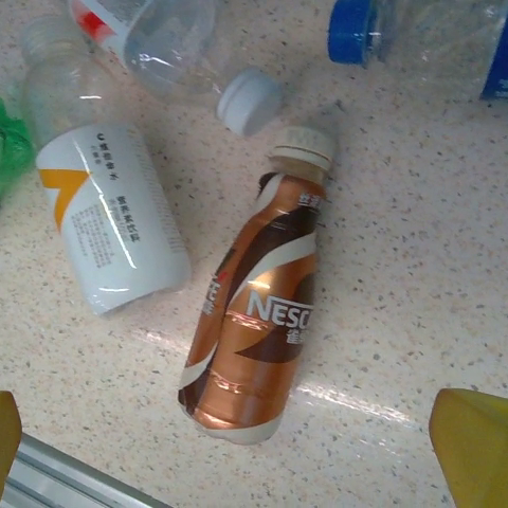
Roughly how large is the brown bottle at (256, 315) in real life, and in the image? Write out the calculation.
Real span ≈ 16.4 cm
Edges: (219, 437), (313, 129)
Apparent span = sqrt((313 - 219)^2 + (437 - 129)^2) = 322 px
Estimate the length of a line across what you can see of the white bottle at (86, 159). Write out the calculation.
Real span ≈ 6.2 cm
Edges: (41, 177), (142, 139)
Apparent span = sqrt((142 - 41)^2 + (177 - 139)^2) = 108 px
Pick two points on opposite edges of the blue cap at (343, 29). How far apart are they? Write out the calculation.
Real span ≈ 1.8 cm
Edges: (329, 28), (368, 33)
Apparent span = sqrt((368 - 329)^2 + (33 - 28)^2) = 39 px
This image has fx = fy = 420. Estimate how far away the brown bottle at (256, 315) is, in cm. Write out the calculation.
Distance from the camera = focal length * real span / apparent span = 420 * 16.4 / 322 = 21.4 cm
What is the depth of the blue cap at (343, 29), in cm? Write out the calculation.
Distance from the camera = focal length * real span / apparent span = 420 * 1.8 / 39 = 19.4 cm
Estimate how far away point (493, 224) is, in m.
0.206
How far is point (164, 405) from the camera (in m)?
0.292
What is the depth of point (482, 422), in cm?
7.7
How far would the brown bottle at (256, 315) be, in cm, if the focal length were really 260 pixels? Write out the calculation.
Distance from the camera = focal length * real span / apparent span = 260 * 16.4 / 322 = 13.2 cm
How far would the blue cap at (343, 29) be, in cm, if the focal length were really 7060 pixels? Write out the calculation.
Distance from the camera = focal length * real span / apparent span = 7060 * 1.8 / 39 = 325.8 cm
